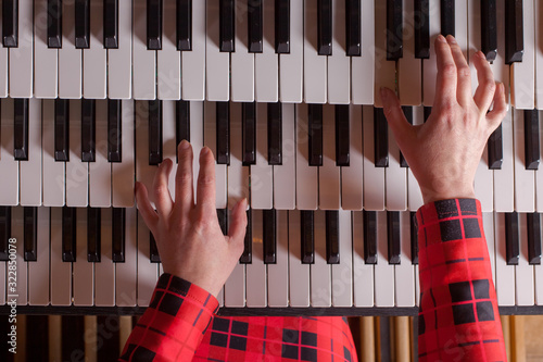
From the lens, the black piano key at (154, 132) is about 73.3cm away.
